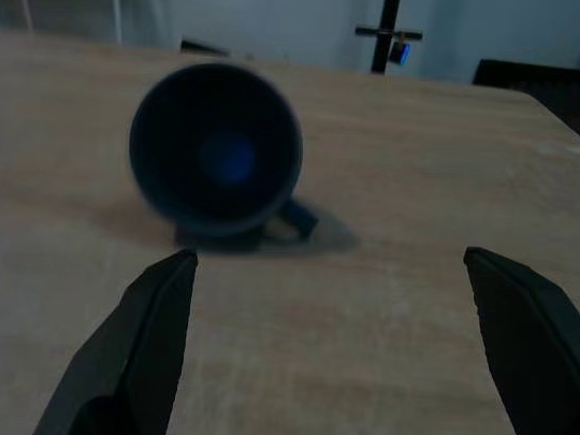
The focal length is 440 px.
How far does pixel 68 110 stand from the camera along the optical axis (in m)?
0.37

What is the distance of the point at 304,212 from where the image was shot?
0.24 metres

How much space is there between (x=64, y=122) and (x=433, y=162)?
297 mm

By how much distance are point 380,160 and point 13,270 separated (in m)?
0.25

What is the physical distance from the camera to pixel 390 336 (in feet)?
0.59

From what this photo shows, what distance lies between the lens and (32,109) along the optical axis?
367 millimetres

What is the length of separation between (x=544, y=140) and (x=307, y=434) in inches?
15.11

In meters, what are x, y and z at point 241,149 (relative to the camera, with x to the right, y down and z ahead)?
(-0.028, -0.039, 0.250)

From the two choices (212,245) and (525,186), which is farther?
(525,186)

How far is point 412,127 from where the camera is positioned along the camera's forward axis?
1.336 ft

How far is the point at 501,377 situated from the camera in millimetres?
87

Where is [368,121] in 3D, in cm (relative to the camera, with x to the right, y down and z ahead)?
(7.5, -9.2, 41.2)

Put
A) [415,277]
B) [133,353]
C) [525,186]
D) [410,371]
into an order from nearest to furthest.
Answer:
[133,353], [410,371], [415,277], [525,186]

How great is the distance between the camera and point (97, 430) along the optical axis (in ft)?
0.21

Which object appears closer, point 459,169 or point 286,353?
point 286,353

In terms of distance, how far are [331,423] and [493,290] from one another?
81 millimetres

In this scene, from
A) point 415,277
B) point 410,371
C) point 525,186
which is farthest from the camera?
point 525,186

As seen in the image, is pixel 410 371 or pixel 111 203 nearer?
pixel 410 371

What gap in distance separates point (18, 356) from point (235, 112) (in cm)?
15.9

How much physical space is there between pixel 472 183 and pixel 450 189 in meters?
0.02

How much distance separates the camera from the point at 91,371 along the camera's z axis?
6.6 cm

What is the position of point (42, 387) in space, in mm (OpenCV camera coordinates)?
(-84, 58, 147)

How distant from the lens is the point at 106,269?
7.97 inches
